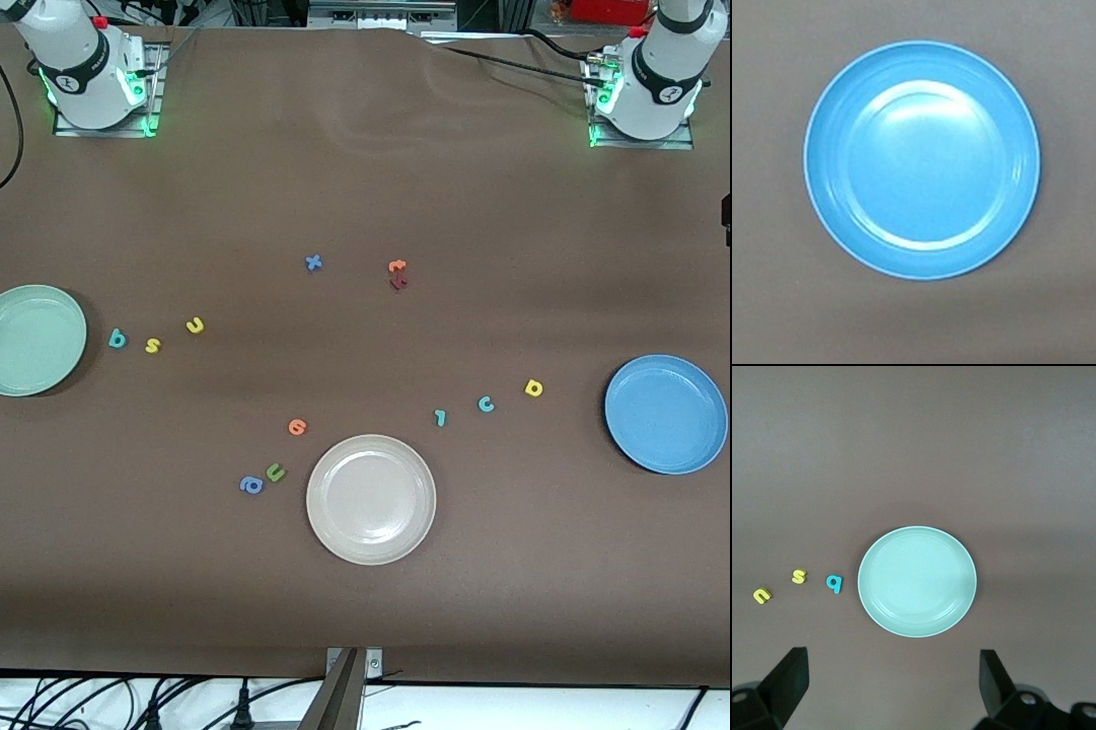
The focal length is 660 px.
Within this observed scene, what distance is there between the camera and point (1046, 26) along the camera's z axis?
21.96 inches

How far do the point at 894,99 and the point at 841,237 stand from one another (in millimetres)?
125

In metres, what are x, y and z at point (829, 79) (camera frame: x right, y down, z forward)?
(-0.070, -0.086, 0.585)

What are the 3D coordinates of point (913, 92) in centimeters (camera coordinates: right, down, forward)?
(0.1, -7.4, 56.9)

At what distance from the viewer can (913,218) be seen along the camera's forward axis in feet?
1.889

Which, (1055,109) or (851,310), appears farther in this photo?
(851,310)

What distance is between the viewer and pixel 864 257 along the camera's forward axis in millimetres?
570

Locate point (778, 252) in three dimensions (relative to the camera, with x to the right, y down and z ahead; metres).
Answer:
(-0.120, 0.064, 0.603)

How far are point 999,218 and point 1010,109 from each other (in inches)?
3.60

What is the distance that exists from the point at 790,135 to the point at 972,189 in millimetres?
165

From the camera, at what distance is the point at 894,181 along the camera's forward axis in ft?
1.889

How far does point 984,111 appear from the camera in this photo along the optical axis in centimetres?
56.1

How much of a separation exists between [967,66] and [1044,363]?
26.8 cm

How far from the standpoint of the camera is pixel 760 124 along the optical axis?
0.596 meters

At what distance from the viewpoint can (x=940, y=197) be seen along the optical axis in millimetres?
572

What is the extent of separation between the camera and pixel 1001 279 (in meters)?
0.577

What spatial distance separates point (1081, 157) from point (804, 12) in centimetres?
26.4

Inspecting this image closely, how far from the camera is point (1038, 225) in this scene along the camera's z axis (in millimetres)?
569

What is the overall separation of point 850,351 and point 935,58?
0.887 feet
